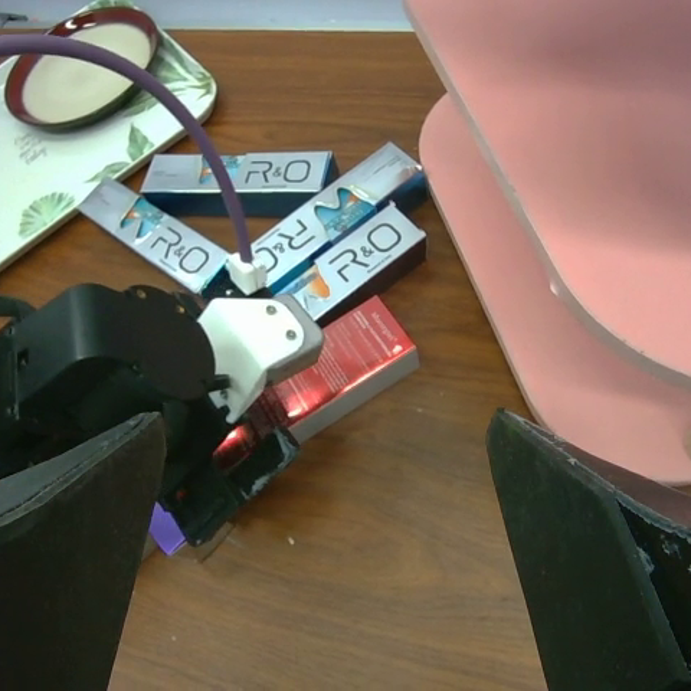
To be in line with the red box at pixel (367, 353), the fingertips should slide 30 mm to the right.
The forward distance from the fingertips along the approach axis to the red box is 193 mm.
To bring the tool in line with the pink board at pixel (585, 392), nudge it right.
As far as I can tell, the pink board at pixel (585, 392) is 394 mm from the camera.
